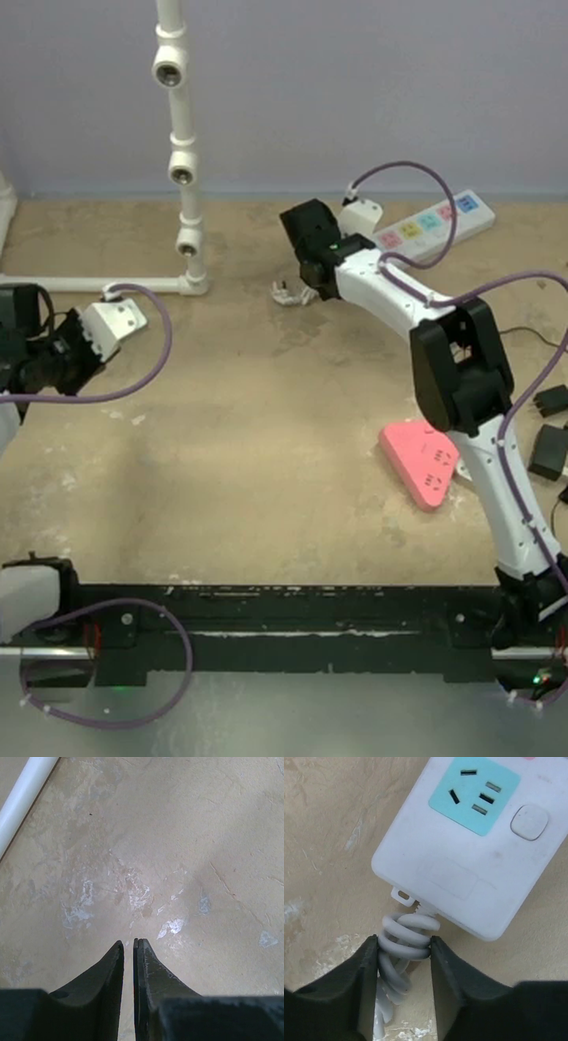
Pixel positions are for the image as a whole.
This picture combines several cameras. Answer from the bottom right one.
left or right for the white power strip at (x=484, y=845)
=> Right
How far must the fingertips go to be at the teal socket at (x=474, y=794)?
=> ~0.09m
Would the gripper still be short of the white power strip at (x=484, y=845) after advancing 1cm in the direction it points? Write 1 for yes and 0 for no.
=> 1
